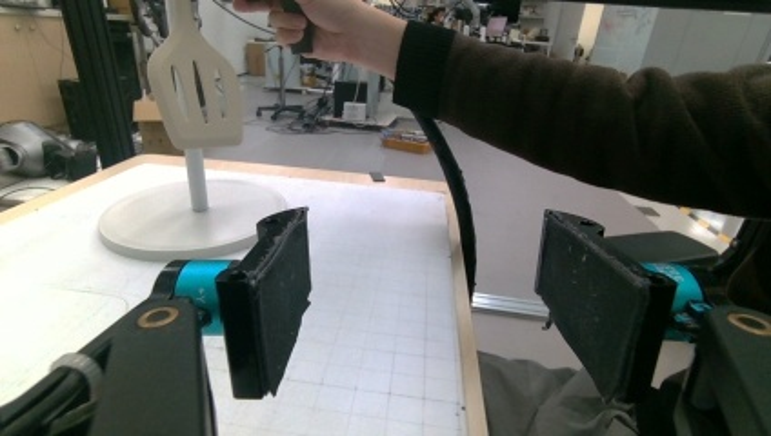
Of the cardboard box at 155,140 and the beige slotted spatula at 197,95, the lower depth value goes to the beige slotted spatula.
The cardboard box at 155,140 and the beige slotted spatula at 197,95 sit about 235.3 centimetres from each other.
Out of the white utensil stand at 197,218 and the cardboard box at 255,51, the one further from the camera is the cardboard box.
